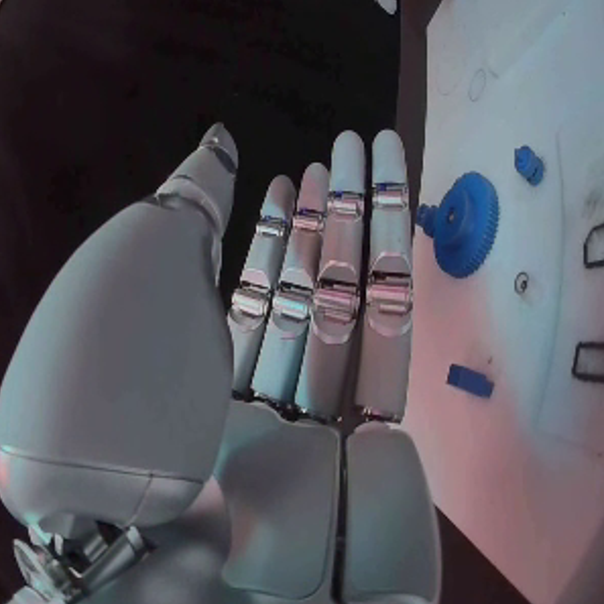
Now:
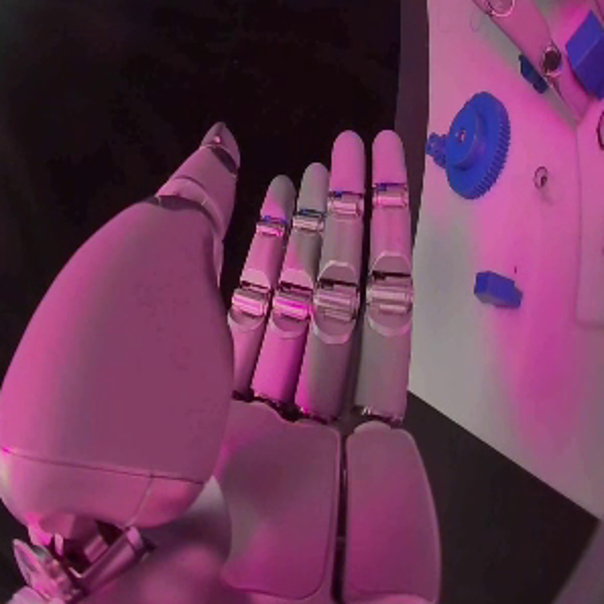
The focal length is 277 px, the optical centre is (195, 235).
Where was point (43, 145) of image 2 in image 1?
[41, 161]
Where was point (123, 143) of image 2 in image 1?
[119, 167]
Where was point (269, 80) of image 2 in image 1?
[266, 115]
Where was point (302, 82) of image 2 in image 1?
[298, 119]
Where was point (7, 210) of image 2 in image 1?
[2, 222]
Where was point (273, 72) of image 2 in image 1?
[270, 107]
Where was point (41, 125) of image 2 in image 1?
[40, 140]
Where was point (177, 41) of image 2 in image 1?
[178, 69]
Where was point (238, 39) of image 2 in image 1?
[238, 71]
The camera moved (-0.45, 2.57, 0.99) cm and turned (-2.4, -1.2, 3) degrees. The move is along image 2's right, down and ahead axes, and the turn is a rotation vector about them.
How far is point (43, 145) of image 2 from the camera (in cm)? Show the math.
In image 1: (41, 161)
Lens distortion: too large to triangulate
Depth: about 66.3 cm
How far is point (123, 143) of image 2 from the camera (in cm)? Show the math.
In image 1: (119, 167)
Lens distortion: too large to triangulate
Depth: about 60.7 cm
